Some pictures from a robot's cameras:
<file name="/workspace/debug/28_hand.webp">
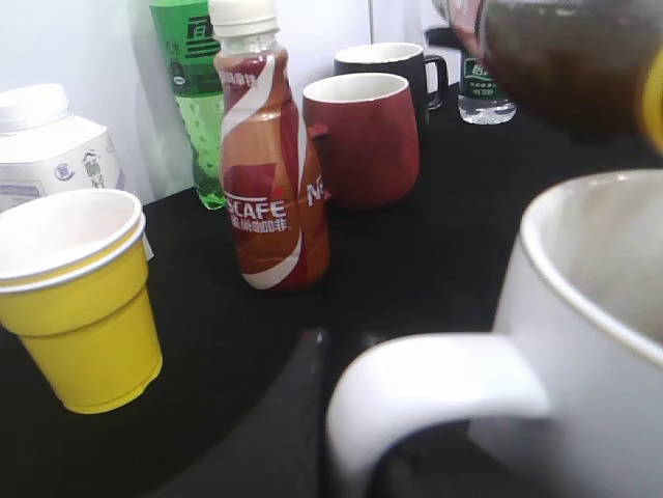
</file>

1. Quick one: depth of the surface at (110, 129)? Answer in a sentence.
The camera is 39.0 cm from the surface at (110, 129).
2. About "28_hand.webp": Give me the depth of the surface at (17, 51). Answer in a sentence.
It's 33.5 cm away.
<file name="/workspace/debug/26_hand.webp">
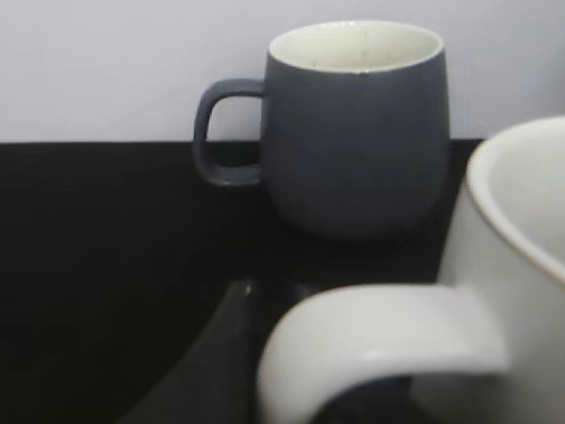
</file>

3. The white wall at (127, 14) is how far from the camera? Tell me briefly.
Around 32.4 cm.
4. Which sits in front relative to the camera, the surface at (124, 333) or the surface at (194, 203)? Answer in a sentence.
The surface at (124, 333) is in front.
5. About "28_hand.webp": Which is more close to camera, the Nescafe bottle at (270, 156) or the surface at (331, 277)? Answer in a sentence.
That's the Nescafe bottle at (270, 156).
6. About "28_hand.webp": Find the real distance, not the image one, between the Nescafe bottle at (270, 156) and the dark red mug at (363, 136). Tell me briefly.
About 10.7 cm.
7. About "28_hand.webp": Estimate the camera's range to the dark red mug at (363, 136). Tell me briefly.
34.7 cm or so.
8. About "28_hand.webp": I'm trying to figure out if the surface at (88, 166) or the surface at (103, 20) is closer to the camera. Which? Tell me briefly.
the surface at (88, 166)
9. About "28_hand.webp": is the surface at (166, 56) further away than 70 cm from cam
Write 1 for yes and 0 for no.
0
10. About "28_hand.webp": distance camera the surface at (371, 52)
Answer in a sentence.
The depth is 48.4 cm.
